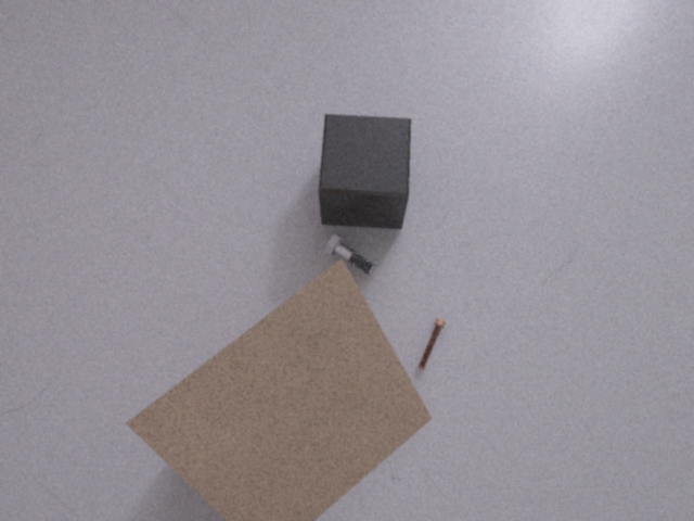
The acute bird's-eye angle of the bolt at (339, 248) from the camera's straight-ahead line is 54°.
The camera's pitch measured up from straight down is 19°.
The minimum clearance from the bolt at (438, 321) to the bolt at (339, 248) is 3.4 centimeters.
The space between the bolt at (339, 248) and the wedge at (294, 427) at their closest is 1.9 centimeters.
